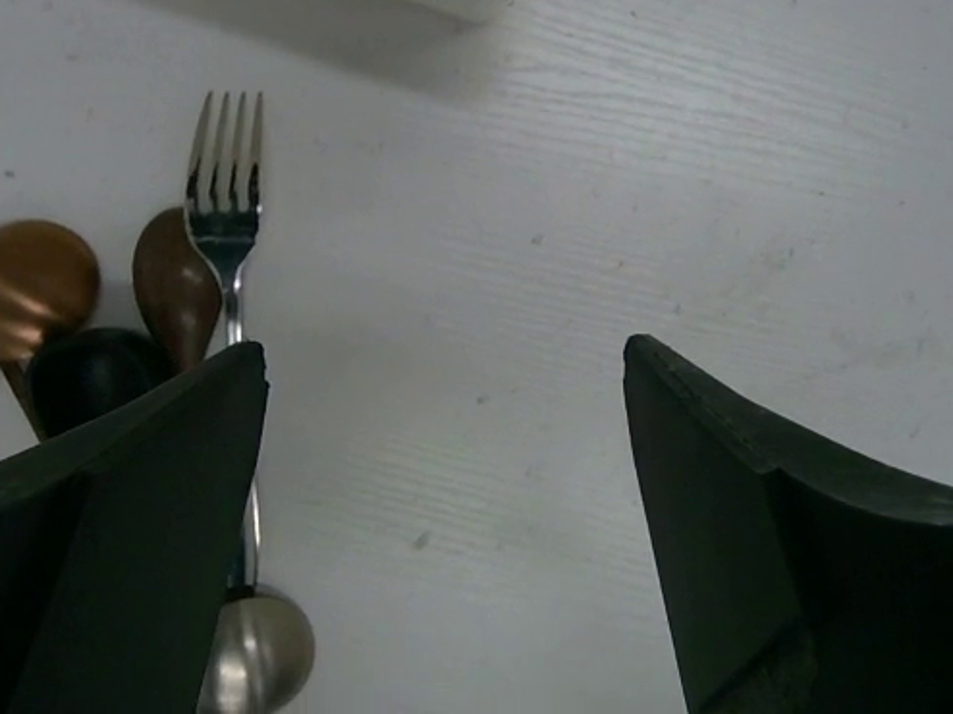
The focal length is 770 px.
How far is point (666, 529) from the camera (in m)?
0.12
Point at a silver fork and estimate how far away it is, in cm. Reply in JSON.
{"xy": [226, 174], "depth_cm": 27.6}
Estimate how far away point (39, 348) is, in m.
0.26
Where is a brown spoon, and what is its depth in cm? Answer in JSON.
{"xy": [174, 286], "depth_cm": 26.6}
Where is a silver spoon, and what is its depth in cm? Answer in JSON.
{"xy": [259, 645], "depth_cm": 28.5}
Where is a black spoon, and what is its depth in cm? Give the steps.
Location: (103, 369)
Edges: (31, 398), (152, 344)
Apparent size = sqrt((152 - 31)^2 + (398 - 344)^2) = 133 px
Actual size: about 4.3 cm
Depth = focal length * actual size / apparent size = 770 * 4.3 / 133 = 24.9 cm
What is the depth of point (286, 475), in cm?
28.6
